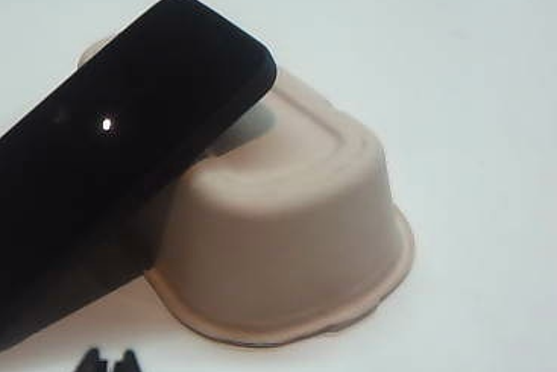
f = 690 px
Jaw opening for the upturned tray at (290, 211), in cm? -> Approximately 10.0 centimeters.
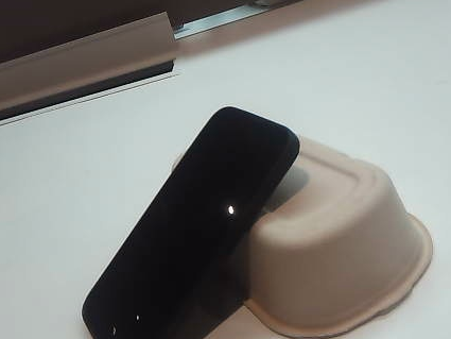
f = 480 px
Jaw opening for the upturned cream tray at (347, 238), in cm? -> Approximately 8.5 centimeters.
